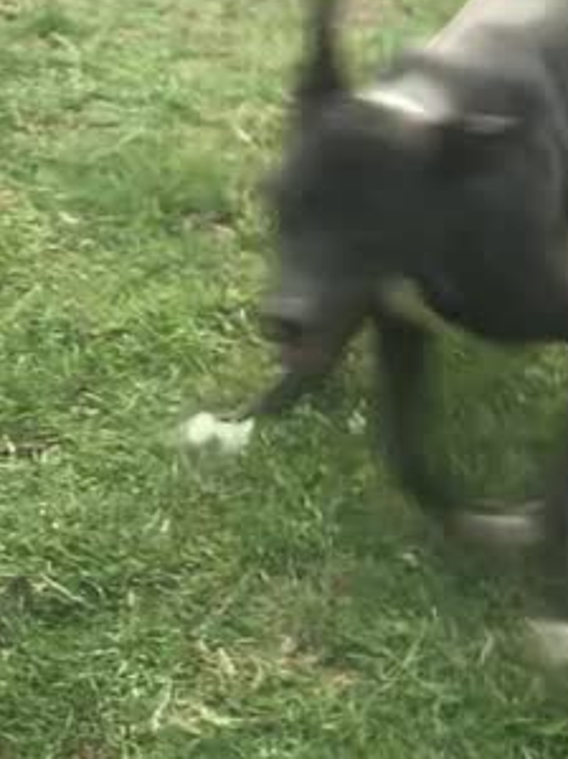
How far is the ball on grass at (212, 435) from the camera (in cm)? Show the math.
Endpoints: (179, 428), (252, 437)
Real size ≈ 14.2 cm
Size in the image = √((252 - 179)² + (437 - 428)²) = 74 px
Focal length ≈ 2040 px
Depth = focal length · real size / size in the image = 2040 · 14.2 / 74 = 391.5 cm
